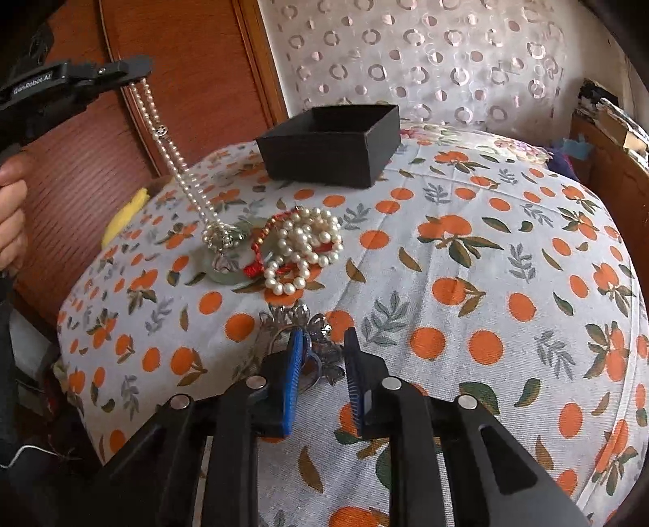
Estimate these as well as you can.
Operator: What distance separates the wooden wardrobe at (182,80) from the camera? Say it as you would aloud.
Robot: sixty-five centimetres
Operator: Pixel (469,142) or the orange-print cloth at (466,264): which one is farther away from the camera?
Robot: pixel (469,142)
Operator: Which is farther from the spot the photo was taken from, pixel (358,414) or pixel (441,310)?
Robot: pixel (441,310)
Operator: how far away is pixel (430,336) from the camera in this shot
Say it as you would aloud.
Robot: twelve centimetres
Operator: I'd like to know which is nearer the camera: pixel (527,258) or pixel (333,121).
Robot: pixel (527,258)
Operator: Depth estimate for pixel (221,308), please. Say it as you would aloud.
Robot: seventeen centimetres
